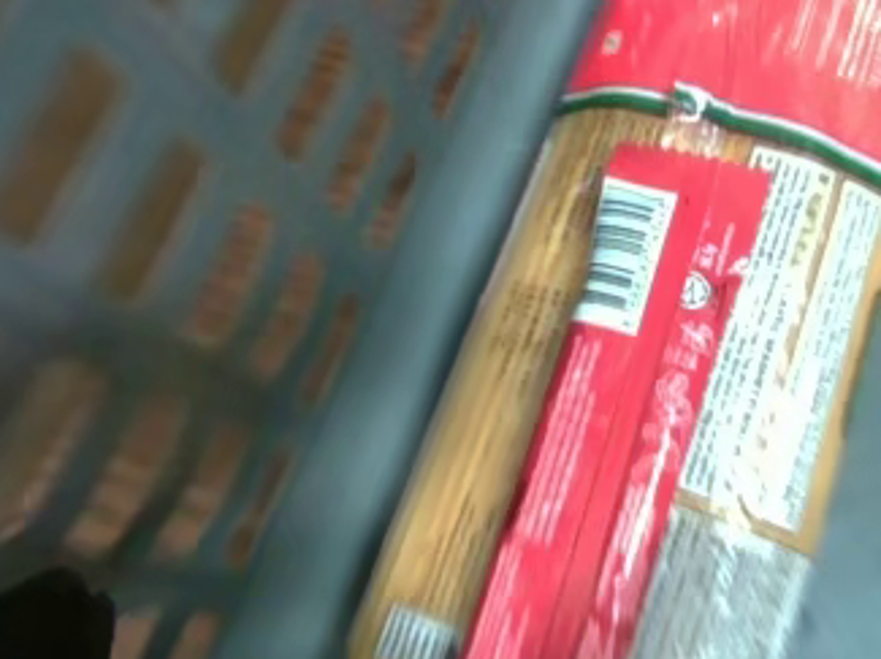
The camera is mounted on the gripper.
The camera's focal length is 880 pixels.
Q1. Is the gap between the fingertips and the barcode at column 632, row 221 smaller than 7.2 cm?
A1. No

